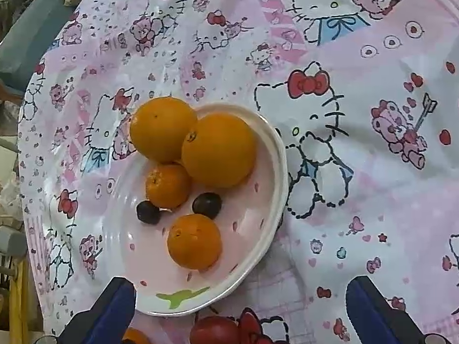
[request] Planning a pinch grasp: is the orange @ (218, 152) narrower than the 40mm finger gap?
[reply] No
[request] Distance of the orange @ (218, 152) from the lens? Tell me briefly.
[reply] Estimated at 226mm.
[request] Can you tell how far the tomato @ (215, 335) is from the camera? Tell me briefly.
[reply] I'd say 203mm.
